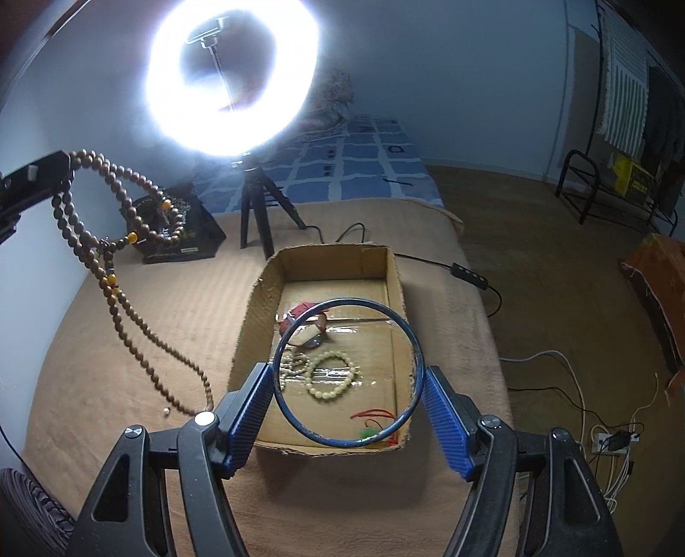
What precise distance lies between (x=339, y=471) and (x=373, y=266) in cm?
27.3

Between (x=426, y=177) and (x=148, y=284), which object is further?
(x=426, y=177)

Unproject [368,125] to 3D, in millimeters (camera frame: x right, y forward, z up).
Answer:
(120, 1129, 872)

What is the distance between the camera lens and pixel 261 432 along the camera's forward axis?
10.06 inches

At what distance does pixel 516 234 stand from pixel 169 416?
1.34 meters

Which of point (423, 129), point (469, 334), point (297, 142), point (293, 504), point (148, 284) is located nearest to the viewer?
point (293, 504)

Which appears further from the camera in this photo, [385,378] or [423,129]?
[423,129]

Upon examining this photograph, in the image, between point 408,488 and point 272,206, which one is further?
point 272,206

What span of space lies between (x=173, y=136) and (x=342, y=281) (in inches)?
14.16

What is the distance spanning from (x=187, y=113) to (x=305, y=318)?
1.246ft

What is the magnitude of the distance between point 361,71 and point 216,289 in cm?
147.2

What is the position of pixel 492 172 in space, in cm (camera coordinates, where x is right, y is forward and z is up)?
(100.8, 143.9, 85.1)

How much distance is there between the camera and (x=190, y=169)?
39.35 inches

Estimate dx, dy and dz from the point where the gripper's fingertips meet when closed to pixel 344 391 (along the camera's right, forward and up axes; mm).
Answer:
(-1, 153, -68)

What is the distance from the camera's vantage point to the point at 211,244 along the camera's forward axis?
18.45 inches

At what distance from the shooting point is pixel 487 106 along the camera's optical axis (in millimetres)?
1125

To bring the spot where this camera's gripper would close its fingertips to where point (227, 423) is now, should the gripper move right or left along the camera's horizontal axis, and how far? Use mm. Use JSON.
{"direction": "left", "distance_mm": 39}

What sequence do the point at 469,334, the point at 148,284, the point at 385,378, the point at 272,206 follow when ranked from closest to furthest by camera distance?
the point at 385,378 → the point at 469,334 → the point at 148,284 → the point at 272,206

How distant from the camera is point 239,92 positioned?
0.25 meters

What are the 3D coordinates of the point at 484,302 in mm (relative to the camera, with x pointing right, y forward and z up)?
(454, 772, -17)

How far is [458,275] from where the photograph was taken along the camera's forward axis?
39.8cm

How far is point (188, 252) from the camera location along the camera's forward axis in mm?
471

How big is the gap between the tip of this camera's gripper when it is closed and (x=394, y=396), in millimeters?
169

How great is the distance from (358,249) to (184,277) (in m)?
0.35

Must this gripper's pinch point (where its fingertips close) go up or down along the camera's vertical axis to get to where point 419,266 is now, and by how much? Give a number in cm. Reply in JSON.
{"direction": "up", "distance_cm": 8.7}

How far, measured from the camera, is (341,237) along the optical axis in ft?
1.54

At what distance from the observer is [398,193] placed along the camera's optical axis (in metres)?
0.60
